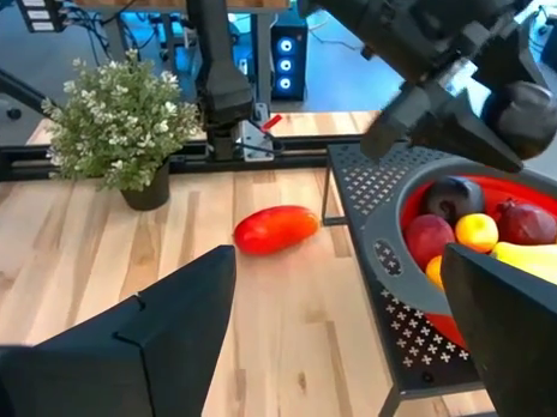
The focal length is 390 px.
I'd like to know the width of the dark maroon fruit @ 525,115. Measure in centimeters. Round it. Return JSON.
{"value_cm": 5}

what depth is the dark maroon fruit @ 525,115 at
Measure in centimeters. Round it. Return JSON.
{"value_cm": 26}

